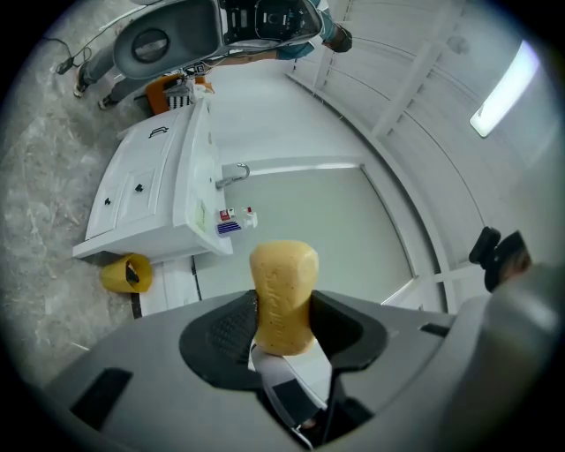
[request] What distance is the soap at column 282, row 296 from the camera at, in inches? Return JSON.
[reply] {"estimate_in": 3.2}
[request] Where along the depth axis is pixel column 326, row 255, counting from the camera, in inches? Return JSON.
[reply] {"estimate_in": 42.2}
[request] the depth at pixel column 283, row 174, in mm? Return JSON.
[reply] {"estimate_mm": 1319}
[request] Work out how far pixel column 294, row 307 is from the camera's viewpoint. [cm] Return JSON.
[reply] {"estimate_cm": 8.1}
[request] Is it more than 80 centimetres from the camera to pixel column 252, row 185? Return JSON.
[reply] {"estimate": true}
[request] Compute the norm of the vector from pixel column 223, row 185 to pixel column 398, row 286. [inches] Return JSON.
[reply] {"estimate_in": 73.9}
